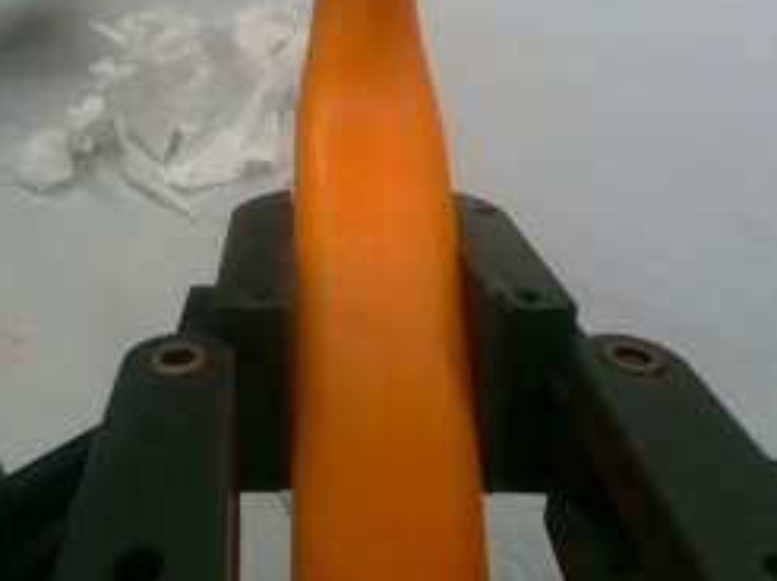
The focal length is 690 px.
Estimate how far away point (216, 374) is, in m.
0.068
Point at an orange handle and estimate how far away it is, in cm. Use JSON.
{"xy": [390, 503], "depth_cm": 7.1}
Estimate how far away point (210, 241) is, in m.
0.282
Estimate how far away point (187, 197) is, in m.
0.303
